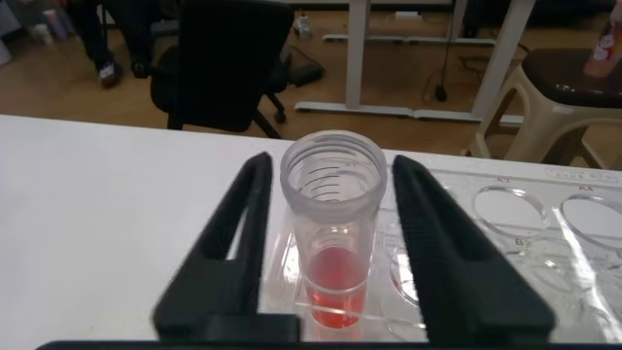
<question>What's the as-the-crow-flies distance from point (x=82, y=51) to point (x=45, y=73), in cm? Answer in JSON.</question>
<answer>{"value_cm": 36.0}</answer>
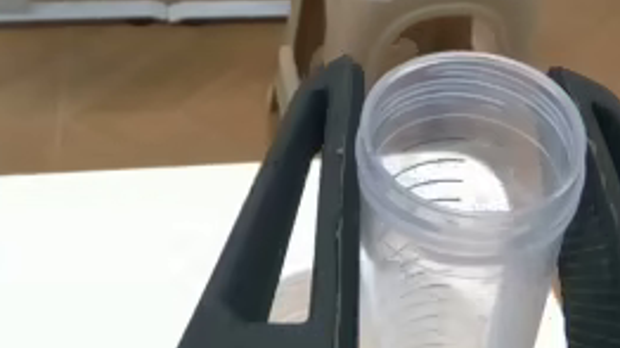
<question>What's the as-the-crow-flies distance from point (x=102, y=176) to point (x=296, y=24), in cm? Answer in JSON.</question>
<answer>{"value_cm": 100.4}</answer>
